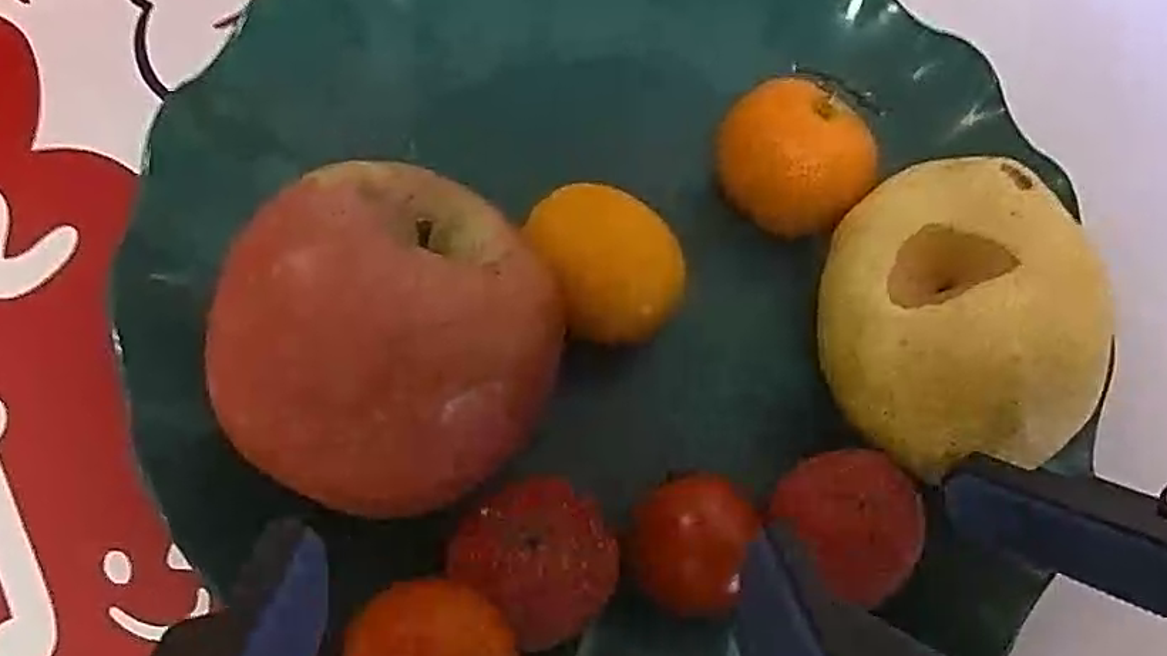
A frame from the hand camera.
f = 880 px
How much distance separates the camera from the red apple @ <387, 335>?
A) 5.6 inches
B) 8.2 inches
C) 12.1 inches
A
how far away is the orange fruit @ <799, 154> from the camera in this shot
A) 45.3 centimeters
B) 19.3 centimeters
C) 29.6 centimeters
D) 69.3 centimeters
B
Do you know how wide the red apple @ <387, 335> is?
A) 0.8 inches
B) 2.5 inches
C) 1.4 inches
B
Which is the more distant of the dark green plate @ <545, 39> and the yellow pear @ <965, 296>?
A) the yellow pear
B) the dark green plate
B
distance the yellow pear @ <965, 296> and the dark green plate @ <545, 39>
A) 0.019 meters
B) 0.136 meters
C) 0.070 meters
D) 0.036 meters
B
